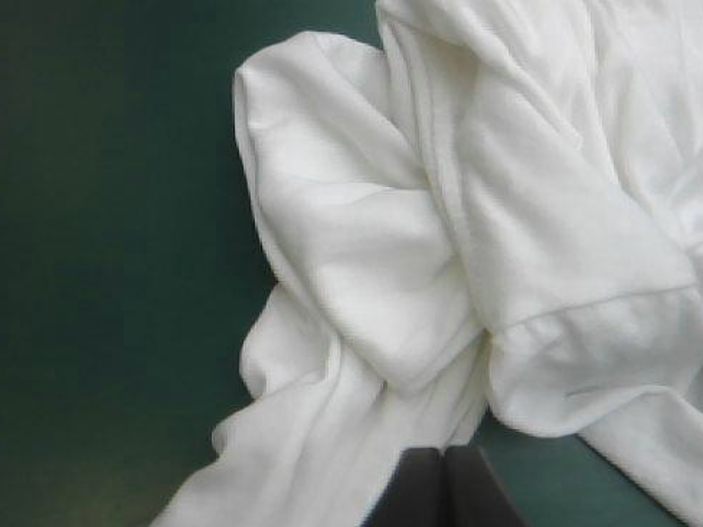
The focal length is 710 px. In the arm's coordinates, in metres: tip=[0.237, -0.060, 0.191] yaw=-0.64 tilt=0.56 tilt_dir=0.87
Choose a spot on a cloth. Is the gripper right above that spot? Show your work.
Cloth: pixel (572, 216)
Spot straight below the gripper: (435, 477)
Error right in the image ≈ 0.041 m
Error up in the image ≈ 0.074 m
Image right, in the arm's axes = (cos(yaw), sin(yaw)) = (cos(-0.64), sin(-0.64)) = (0.802, -0.597)
Image up, in the arm's axes = (-sin(yaw), cos(yaw)) = (0.597, 0.802)
Move = error right · image right + error up · image up = 0.041 · (0.802, -0.597) + 0.074 · (0.597, 0.802) = (0.077, 0.035) m
New position = tip + move = (0.237, -0.060) + (0.077, 0.035) = (0.314, -0.025) m
Length of the move = √(0.077² + 0.035²) = 0.085 m
Lined up (within 0.02 m)? 0.085 ≥ 0.02, so no
